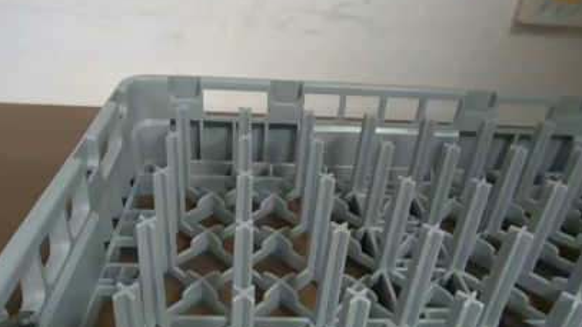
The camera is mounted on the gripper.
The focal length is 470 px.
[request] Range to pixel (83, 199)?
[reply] I'd estimate 28.8 cm.
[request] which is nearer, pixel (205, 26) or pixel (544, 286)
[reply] Closer: pixel (544, 286)
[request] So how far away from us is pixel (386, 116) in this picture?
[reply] I'd say 62.5 cm.
